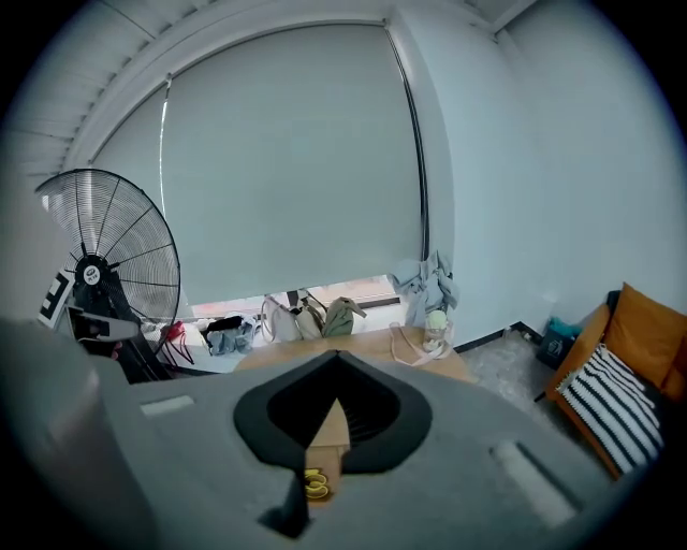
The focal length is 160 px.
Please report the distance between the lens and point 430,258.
83.7 cm
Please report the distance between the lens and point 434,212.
85.1 cm
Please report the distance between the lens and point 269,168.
77.1 cm
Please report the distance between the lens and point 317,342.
77.4 cm
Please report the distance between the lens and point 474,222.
69.2 cm
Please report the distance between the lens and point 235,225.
83.9 cm
